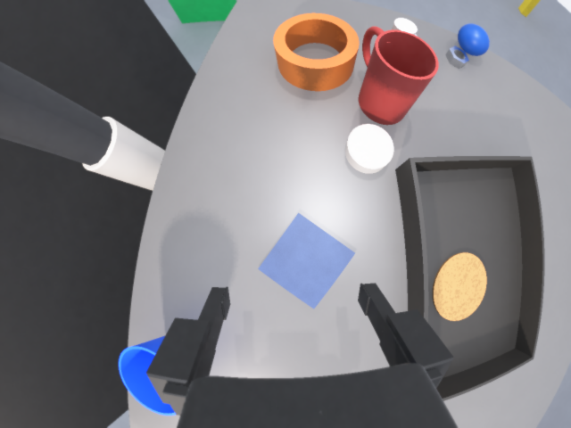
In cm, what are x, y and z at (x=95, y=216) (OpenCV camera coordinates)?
(-43.3, 0.5, 44.5)

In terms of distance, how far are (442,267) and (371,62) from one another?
23.8 cm

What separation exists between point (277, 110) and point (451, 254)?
0.279 meters

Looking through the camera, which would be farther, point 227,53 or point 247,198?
point 227,53

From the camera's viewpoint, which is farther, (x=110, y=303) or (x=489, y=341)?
(x=110, y=303)

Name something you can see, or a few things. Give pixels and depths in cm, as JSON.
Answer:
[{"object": "cylinder", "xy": [368, 148], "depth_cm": 25.0}, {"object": "mug", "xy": [389, 84], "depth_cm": 19.7}, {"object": "nut", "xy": [456, 61], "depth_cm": 26.0}, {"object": "tray", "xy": [487, 229], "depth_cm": 24.6}, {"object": "ball", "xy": [473, 39], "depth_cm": 23.0}, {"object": "coaster", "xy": [459, 286], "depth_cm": 24.0}]

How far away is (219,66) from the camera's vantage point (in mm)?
305

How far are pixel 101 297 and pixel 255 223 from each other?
1.762ft

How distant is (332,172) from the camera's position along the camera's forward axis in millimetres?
275

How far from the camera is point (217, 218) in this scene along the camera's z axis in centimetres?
28.3

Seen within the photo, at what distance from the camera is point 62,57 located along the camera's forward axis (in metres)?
0.237

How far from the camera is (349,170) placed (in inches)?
10.77

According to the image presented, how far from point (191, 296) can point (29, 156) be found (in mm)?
373

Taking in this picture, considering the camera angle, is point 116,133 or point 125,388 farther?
point 125,388

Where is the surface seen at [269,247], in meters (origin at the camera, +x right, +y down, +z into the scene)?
(-0.017, 0.037, 0.274)

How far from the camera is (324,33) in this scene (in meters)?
0.271

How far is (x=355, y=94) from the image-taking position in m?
0.282

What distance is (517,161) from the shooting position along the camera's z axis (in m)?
0.216
